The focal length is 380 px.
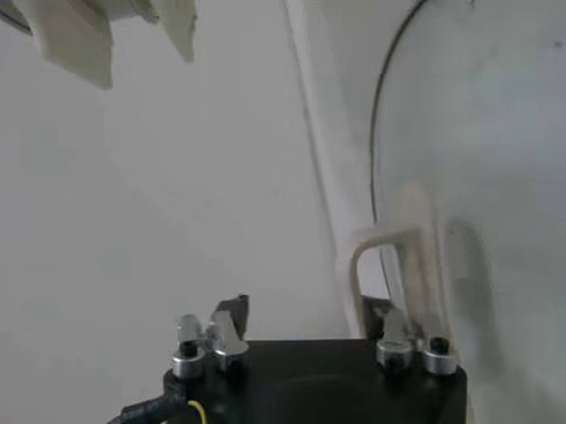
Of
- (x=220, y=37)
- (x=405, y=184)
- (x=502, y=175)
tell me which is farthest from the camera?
(x=220, y=37)

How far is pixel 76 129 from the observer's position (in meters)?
0.528

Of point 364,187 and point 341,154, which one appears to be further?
point 341,154

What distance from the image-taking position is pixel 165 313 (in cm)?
57.5

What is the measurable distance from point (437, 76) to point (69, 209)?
0.526 m

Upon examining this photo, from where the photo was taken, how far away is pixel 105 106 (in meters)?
0.529

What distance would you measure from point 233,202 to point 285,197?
0.078m

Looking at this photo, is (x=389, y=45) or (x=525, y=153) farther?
(x=389, y=45)

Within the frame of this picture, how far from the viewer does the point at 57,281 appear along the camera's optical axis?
55.2 centimetres

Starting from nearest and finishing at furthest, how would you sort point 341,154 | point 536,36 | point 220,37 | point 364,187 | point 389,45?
1. point 536,36
2. point 389,45
3. point 364,187
4. point 341,154
5. point 220,37

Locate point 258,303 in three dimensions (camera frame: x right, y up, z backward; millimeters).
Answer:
(-38, -142, -588)

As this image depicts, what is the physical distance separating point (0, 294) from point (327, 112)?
532mm

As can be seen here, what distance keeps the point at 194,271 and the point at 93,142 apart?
0.233 metres

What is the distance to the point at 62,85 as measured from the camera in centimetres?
51.9

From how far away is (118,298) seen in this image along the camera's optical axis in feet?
1.852

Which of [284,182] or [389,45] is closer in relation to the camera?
[389,45]

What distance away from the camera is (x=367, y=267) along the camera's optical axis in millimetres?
397

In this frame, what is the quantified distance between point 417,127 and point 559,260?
0.110 meters

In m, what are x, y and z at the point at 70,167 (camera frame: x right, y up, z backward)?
(-0.301, 0.063, -0.534)

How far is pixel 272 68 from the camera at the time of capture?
54.8 cm

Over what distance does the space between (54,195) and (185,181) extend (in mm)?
185

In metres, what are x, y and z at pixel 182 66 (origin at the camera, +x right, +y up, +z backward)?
(-0.141, 0.205, -0.533)

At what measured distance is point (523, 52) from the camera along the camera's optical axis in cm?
13.0
